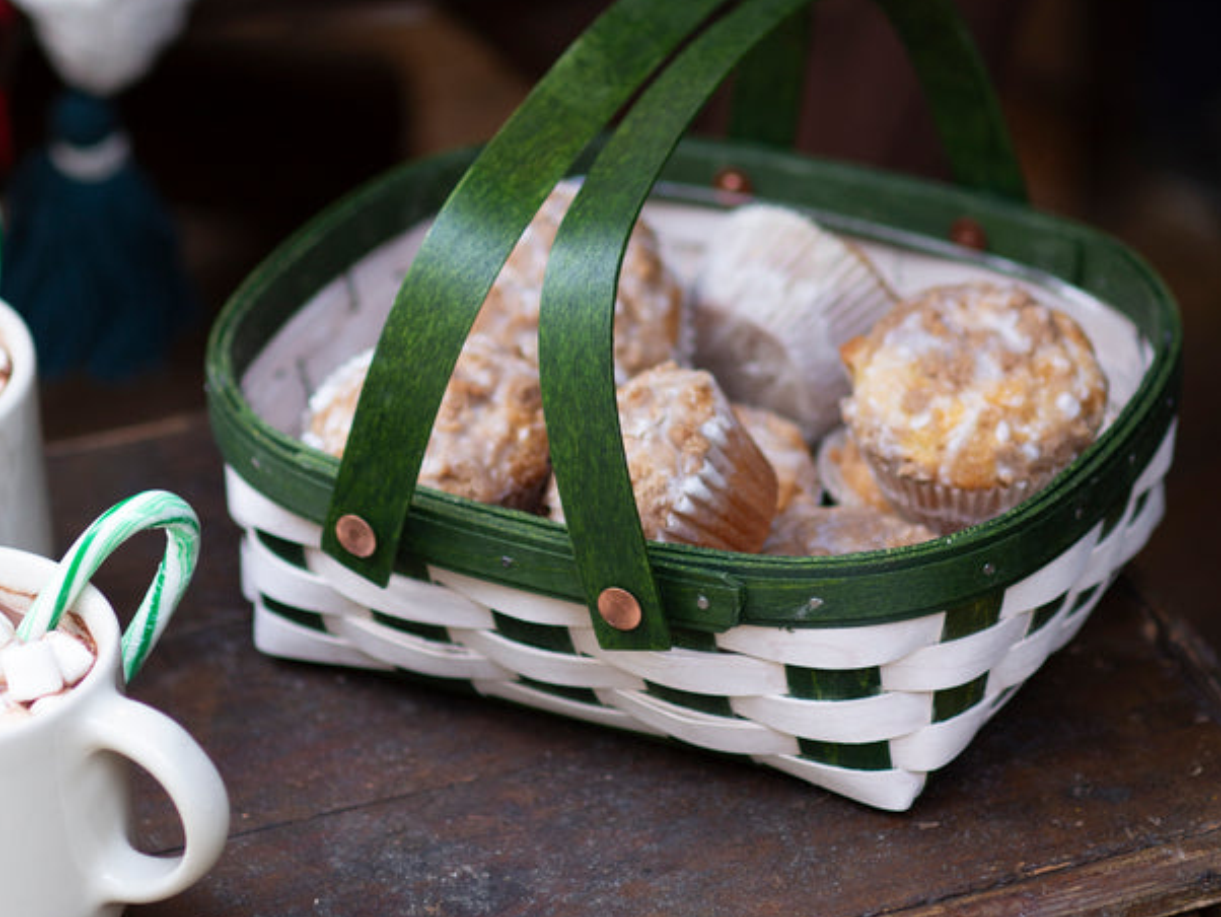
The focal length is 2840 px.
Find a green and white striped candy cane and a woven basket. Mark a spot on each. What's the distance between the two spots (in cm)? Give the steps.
Green and white striped candy cane: at (102, 548), depth ≈ 66.1 cm
Woven basket: at (702, 611), depth ≈ 69.5 cm
Offset across the image ≈ 14.2 cm
Depth offset = 69.5 − 66.1 = 3.4 cm
Distance = √(offset across the image² + depth offset²) = √(14.2² + 3.4²) = 14.6 cm
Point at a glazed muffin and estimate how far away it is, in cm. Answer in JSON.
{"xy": [970, 400], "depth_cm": 75.5}
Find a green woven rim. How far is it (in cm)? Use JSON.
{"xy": [708, 569], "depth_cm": 69.0}
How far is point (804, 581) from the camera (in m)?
0.69
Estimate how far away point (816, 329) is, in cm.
82.1
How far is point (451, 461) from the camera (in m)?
0.75
